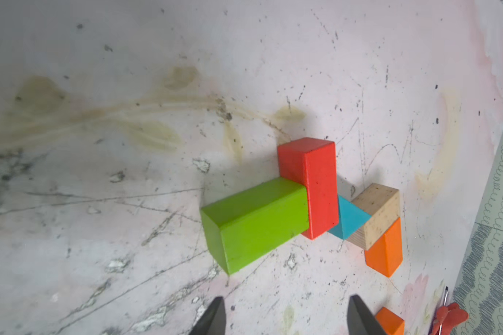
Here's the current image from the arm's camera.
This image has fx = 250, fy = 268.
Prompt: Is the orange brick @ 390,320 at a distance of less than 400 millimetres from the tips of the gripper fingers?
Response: Yep.

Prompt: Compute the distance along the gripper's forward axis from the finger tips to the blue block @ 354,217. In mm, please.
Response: In the gripper's forward direction, the gap from the tips to the blue block @ 354,217 measures 100 millimetres.

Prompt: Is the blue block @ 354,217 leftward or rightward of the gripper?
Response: The lateral correction needed for the blue block @ 354,217 is to the right.

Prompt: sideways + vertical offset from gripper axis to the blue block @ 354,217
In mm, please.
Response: In the gripper's frame, pointing the fingers straight at the blue block @ 354,217 calls for a shift of 54 millimetres to the right and 33 millimetres down.

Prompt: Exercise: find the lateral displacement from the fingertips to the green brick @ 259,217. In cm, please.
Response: Relative to the jaws, the side-to-side position of the green brick @ 259,217 is 1.6 centimetres to the left.

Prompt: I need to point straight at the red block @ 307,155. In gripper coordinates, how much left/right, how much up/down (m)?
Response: The alignment correction needed for the red block @ 307,155 in the gripper's frame is 0.012 metres to the right and 0.028 metres up.

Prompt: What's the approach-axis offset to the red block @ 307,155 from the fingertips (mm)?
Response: Projected onto the approach axis, the distance from the fingertips to the red block @ 307,155 comes to 79 millimetres.

